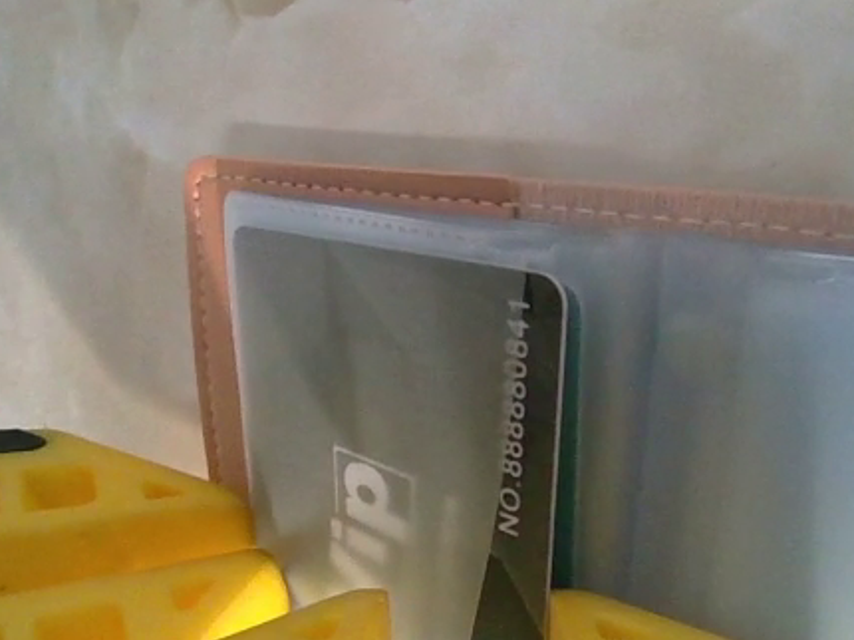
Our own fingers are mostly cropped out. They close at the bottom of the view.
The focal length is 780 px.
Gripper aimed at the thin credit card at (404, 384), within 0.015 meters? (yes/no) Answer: no
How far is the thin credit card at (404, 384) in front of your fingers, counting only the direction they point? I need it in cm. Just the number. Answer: 1.7
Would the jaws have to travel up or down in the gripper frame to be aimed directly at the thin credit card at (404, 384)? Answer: up
